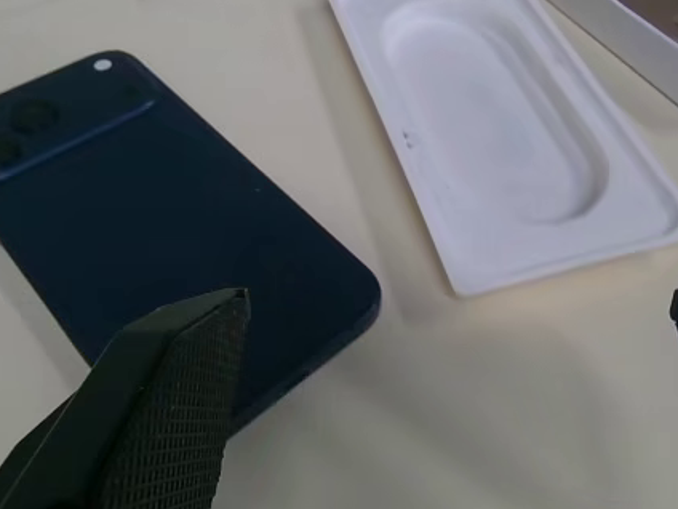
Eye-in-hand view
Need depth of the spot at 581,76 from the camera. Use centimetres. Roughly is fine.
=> Around 24cm.
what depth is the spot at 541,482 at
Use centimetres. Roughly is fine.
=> Estimated at 15cm.
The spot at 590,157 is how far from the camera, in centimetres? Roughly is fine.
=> The depth is 23cm.
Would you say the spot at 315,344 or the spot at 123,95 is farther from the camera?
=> That's the spot at 123,95.
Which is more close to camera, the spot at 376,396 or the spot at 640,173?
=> The nearer one is the spot at 376,396.
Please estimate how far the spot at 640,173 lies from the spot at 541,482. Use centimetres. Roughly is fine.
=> Estimated: 12cm.
